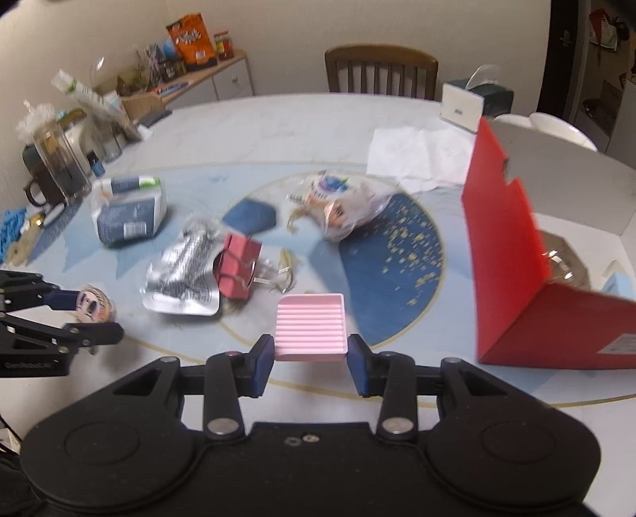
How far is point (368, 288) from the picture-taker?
25.3 cm

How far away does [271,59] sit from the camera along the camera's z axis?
1.035 meters

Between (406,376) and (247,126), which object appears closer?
(406,376)

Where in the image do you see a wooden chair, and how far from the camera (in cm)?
(379, 71), 98.1 cm

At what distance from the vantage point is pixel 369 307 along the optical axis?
0.242 meters

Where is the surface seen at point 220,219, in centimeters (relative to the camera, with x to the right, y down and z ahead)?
(-10.8, -6.2, 33.5)

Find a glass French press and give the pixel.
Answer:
[60, 167]

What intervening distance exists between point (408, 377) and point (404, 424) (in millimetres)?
23

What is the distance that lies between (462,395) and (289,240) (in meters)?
0.250

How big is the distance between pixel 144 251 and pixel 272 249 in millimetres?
165

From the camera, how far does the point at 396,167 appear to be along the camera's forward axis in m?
0.360

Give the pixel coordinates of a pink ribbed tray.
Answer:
[311, 326]

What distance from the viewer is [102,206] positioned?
318 millimetres

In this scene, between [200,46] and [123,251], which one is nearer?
[123,251]

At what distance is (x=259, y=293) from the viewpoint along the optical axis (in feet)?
0.858

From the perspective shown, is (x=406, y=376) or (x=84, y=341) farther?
(x=84, y=341)

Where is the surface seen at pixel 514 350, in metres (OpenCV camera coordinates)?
(0.143, 0.056, 0.169)

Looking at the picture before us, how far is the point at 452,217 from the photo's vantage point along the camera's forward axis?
29.7 cm

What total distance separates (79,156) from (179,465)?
27.21 inches

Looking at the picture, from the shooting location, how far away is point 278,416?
19.3 centimetres
